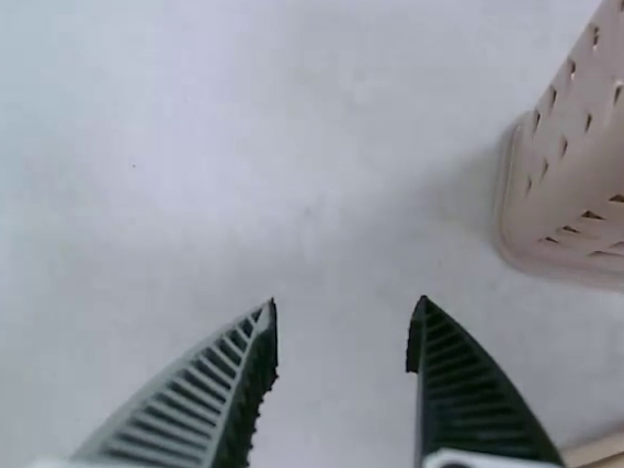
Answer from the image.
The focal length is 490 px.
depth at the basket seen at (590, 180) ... 127 mm.
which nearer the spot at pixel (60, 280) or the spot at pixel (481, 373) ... The spot at pixel (481, 373).
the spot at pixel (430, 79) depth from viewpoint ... 214 mm.
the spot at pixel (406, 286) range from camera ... 196 mm.
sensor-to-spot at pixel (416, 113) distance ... 212 mm.
